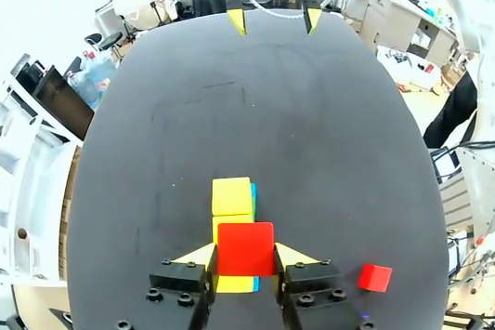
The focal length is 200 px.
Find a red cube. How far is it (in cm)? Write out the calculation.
Location: (245, 248)
Edge pixels: (217, 249), (275, 249)
Apparent size = 275 - 217 = 58 px
Physical size ≈ 3.1 cm
Distance from the camera = focal length * physical size / apparent size = 200 * 3.1 / 58 = 10.7 cm
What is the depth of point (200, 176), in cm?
26.1
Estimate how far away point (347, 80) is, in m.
0.313
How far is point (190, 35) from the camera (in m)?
0.417
